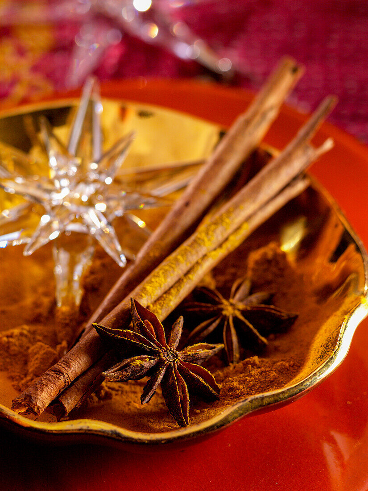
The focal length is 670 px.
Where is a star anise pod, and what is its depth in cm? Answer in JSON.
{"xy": [162, 362], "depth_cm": 11.8}
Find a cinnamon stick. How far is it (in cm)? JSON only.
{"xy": [184, 259], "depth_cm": 13.3}
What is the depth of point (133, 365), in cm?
11.4
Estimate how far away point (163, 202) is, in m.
0.16
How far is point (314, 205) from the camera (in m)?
0.15
